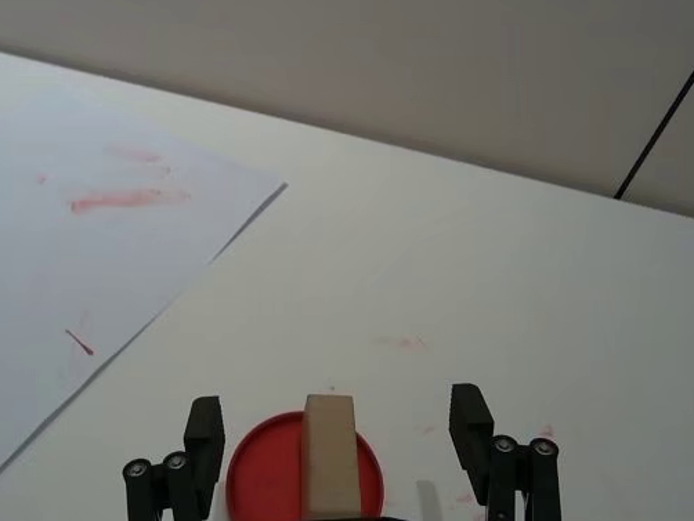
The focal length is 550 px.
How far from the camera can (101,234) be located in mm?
312

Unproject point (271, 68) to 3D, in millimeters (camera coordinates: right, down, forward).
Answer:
(-56, -142, 402)

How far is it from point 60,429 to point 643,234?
38.1 cm

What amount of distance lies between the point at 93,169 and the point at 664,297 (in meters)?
0.38

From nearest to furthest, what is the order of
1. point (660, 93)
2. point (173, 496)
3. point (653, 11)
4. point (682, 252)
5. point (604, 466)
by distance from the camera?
point (173, 496), point (604, 466), point (653, 11), point (660, 93), point (682, 252)

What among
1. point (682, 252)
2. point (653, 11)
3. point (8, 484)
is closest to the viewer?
point (8, 484)

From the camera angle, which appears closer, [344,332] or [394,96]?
[344,332]

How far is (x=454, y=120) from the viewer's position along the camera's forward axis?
402mm

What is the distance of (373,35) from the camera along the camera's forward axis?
14.52 inches

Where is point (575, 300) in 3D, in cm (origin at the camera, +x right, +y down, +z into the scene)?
(13.9, 2.5, 33.7)

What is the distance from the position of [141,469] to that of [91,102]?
1.112 ft

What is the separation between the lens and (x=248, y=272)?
0.31m

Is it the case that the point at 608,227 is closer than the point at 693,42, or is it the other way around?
the point at 693,42

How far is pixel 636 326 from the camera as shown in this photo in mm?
328

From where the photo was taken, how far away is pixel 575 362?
302mm

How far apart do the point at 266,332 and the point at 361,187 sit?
14.0 centimetres

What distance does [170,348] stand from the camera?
26.5 cm

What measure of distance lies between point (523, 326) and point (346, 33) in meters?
0.23

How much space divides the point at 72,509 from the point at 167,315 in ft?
0.33

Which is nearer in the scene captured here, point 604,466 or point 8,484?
point 8,484

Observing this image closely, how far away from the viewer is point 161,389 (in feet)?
0.82

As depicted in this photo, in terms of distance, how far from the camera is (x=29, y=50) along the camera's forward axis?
1.416 feet

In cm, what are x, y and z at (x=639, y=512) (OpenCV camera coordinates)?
(13.0, 11.2, 24.6)
